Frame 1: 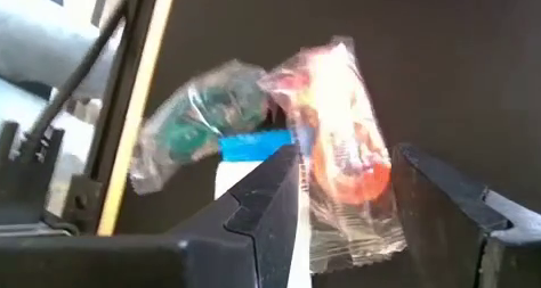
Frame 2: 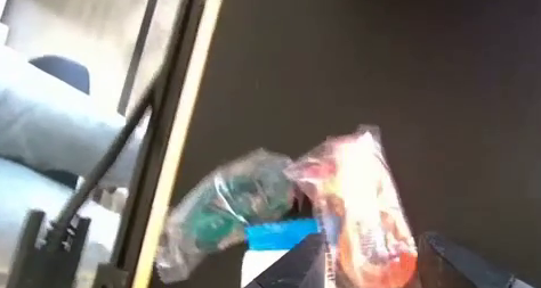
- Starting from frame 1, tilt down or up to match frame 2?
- Up.
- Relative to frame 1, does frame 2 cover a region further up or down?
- Up.
